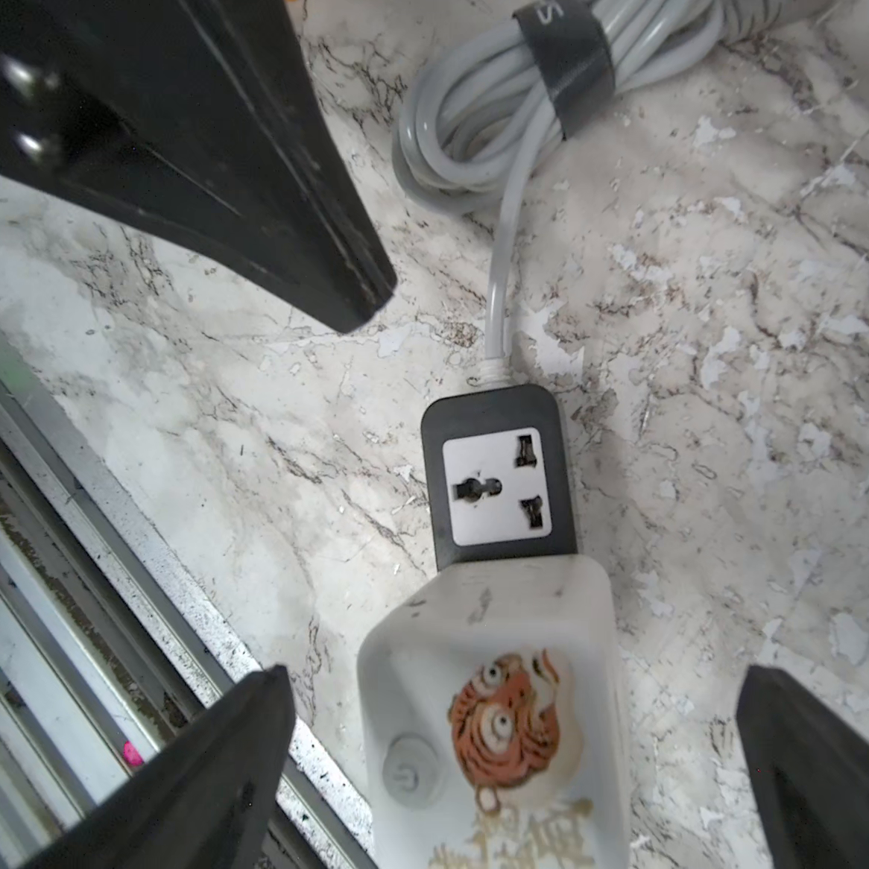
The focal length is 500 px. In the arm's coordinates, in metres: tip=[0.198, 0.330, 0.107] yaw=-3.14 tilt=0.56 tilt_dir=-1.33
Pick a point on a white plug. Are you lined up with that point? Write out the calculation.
White plug: at (499, 501)
Going straight down, the gripper lands at: (510, 683)
Offset right in the image ≈ -0.012 m
Offset up in the image ≈ 0.030 m
Image right, in the arm's axes = (cos(yaw), sin(yaw)) = (cos(-3.14), sin(-3.14)) = (-1.000, -0.002)
Image up, in the arm's axes = (-sin(yaw), cos(yaw)) = (0.002, -1.000)
Move = offset right * image right + offset up * image up = -0.012 * (-1.000, -0.002) + 0.030 * (0.002, -1.000) = (0.012, -0.030) m
Goal = tip + move = (0.198, 0.330) + (0.012, -0.030) = (0.210, 0.300) m
Distance to move = sqrt(0.012^2 + (-0.030)^2) = 0.032 m
Lined up (within 0.02 m)? 0.032 >= 0.02, so no
